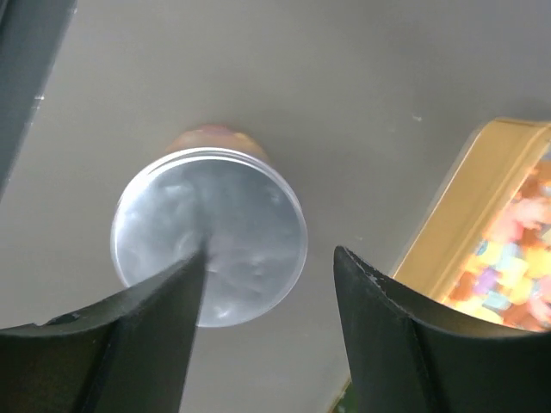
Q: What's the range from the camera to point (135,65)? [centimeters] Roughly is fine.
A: 20 cm.
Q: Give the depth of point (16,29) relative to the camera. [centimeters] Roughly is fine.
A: 19 cm.
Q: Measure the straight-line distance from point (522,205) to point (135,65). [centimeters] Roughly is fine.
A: 31 cm.
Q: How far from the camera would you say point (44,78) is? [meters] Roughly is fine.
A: 0.20 m.
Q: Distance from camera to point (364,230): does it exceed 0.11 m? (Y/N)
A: Y.
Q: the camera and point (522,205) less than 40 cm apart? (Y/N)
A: Y.
